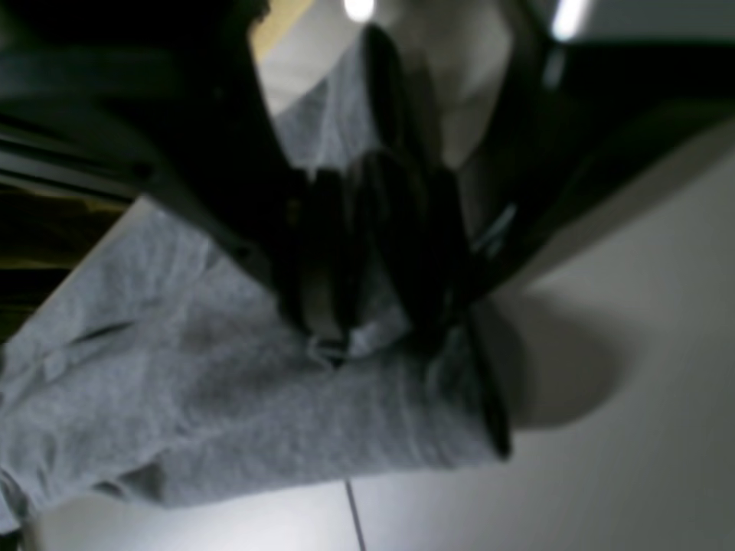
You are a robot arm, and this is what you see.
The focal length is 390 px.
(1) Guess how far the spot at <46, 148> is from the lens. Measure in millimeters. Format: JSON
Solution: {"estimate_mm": 321}
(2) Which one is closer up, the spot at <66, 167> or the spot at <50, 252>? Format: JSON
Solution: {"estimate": "spot at <66, 167>"}
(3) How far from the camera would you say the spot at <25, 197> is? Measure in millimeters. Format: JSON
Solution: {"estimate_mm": 894}
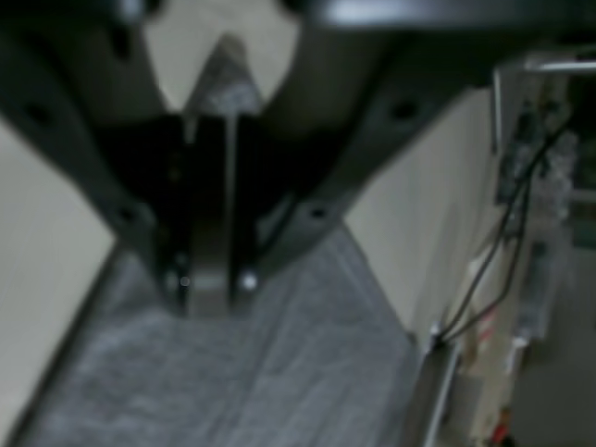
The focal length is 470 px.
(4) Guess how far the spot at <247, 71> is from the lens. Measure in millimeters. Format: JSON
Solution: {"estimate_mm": 305}
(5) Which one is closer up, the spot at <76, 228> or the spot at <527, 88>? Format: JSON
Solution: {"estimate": "spot at <76, 228>"}
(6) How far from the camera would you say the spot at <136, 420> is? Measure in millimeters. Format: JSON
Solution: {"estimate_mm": 264}
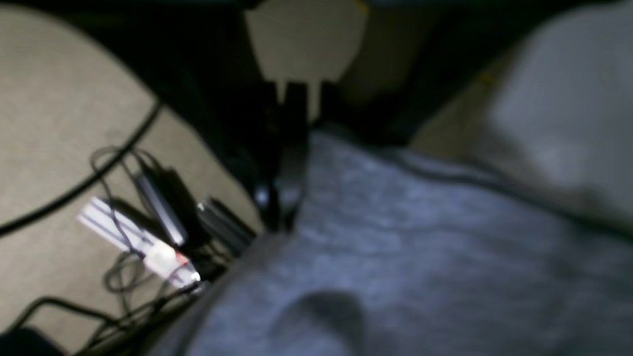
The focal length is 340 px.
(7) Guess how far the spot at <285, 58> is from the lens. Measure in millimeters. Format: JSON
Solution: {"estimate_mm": 901}
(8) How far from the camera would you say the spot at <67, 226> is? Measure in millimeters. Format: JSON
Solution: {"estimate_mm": 835}
